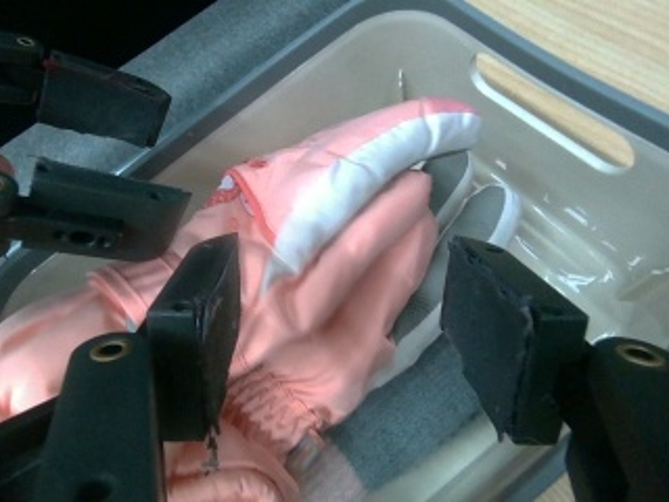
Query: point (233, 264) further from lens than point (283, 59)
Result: no
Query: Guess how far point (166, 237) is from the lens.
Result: From the viewpoint of this photo, point (166, 237) is 12.7 cm away.
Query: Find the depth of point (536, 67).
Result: The camera is separated from point (536, 67) by 18.7 cm.
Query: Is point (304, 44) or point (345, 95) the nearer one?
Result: Point (304, 44) and point (345, 95) differ in depth, and the closer of them is point (304, 44).
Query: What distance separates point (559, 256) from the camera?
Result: Point (559, 256) sits 23.7 cm from the camera.
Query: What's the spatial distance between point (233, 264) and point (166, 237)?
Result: Measured point to point, point (233, 264) and point (166, 237) are 5.0 cm apart.
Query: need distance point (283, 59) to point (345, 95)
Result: Point (345, 95) lies at a distance from point (283, 59) of about 5.0 cm.
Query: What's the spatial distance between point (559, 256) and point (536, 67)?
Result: The actual distance between point (559, 256) and point (536, 67) is close to 9.6 cm.
